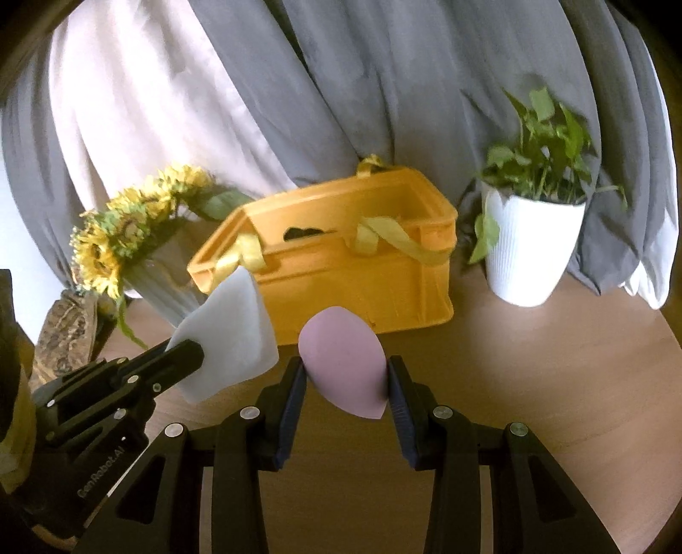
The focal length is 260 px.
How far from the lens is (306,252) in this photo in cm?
24.2

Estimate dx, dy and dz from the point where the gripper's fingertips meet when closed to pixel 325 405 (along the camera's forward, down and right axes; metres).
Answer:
(0.131, 0.082, -0.023)

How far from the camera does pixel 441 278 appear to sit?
0.926 feet

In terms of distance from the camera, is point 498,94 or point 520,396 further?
point 498,94

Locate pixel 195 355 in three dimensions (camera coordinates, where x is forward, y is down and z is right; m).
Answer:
(0.131, 0.036, -0.087)

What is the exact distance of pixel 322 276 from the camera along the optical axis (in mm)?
267

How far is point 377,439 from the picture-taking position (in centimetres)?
22.1

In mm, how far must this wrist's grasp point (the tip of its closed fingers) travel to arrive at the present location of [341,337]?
30

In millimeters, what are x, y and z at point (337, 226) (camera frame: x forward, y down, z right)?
(404, -106, -12)

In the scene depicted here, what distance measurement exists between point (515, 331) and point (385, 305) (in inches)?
6.60

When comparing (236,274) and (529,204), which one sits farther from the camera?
(529,204)

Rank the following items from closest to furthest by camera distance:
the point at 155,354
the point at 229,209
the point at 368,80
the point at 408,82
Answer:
the point at 155,354 < the point at 408,82 < the point at 368,80 < the point at 229,209

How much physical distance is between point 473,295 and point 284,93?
15.06 inches

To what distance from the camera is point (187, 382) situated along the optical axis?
0.135 metres

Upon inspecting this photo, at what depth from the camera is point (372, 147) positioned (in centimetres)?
35.1

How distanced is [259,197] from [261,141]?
0.360 ft

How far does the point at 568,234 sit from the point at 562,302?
12.7cm

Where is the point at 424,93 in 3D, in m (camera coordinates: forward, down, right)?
(0.241, -0.244, 0.096)

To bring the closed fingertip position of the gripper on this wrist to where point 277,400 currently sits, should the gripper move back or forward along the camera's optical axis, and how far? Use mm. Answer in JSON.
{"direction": "back", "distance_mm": 48}

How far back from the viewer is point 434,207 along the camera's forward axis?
0.252 metres

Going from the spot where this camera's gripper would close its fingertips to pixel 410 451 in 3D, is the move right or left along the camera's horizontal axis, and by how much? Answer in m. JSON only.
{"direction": "right", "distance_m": 0.018}

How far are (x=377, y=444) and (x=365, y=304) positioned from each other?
152 mm

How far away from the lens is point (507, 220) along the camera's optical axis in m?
0.232

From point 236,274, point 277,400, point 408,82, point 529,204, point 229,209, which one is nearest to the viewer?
point 277,400

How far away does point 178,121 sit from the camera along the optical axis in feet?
0.965

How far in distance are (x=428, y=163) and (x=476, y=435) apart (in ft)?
1.177

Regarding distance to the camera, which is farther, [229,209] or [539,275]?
[229,209]
